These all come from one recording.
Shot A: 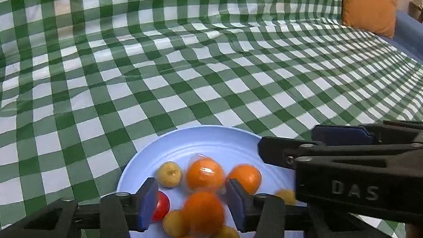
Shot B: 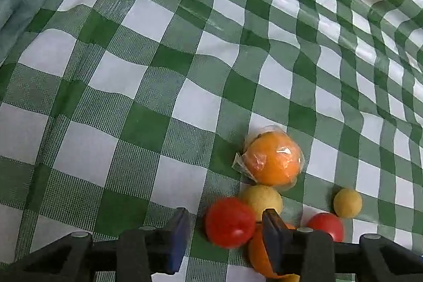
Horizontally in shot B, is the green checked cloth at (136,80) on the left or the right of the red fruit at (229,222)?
left
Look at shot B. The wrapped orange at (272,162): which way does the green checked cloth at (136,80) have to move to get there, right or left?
right
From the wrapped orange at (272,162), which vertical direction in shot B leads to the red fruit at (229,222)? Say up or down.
down
